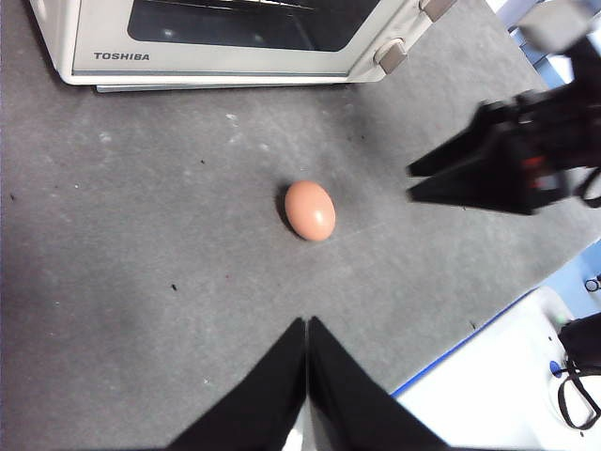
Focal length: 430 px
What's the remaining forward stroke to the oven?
310 millimetres
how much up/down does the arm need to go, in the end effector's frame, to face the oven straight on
up 73 millimetres
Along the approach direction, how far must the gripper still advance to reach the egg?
254 millimetres
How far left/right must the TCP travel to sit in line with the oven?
left 66 millimetres
